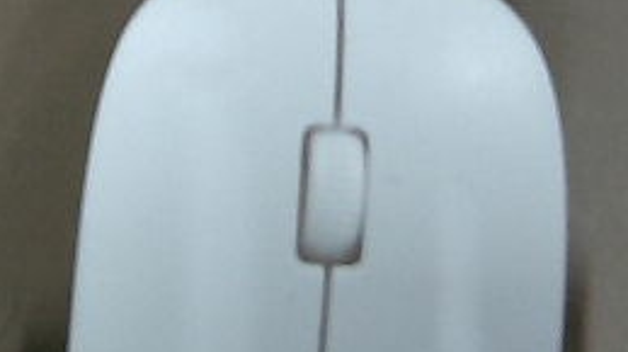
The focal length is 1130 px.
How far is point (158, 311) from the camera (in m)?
0.134
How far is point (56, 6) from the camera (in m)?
0.147
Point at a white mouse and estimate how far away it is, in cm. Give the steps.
Location: (321, 258)
Opposite edges: (79, 266), (564, 291)
Span in the image = √((564 − 79)² + (291 − 266)²) = 486 px
Actual span ≈ 5.9 cm
Depth = focal length × actual span / span in the image = 1130 × 5.9 / 486 = 13.7 cm
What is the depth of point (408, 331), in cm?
13.6
